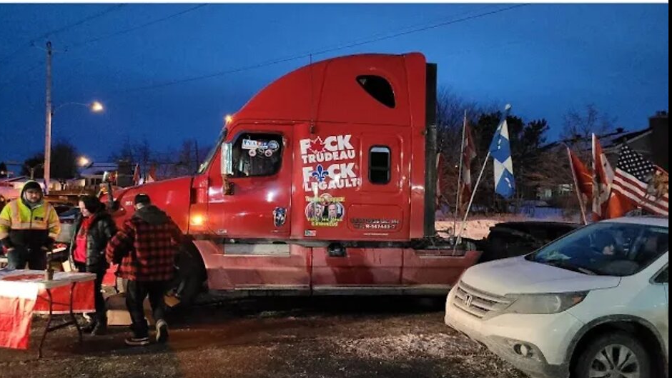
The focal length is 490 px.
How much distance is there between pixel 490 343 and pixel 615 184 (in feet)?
13.3

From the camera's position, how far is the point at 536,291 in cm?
403

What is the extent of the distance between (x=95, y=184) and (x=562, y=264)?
19309mm

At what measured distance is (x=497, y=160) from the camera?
744 centimetres

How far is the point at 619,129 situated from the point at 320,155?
18.4m

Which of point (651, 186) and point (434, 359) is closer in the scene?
point (434, 359)

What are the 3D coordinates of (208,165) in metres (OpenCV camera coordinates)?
(-1.63, -0.30, 6.26)

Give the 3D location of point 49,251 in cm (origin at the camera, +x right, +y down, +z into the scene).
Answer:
(-366, 80, 622)

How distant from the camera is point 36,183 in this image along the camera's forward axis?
6.08 meters

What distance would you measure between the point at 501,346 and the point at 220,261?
3463 mm

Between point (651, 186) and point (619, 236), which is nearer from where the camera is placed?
point (619, 236)

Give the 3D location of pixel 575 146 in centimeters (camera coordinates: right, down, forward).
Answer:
(1029, -185, 2151)

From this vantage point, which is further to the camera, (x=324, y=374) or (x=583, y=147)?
(x=583, y=147)

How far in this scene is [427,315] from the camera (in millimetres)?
6500

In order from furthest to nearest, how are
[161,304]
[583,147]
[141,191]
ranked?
[583,147]
[141,191]
[161,304]

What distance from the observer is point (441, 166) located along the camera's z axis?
7518mm

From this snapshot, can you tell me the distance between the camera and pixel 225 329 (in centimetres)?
582

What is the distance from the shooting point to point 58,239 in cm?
695

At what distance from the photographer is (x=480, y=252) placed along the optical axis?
6.58 m

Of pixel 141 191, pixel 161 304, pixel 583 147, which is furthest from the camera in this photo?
pixel 583 147

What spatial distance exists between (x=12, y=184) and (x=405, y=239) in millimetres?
18260

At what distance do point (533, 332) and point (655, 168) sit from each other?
405cm

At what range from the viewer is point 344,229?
20.0 ft
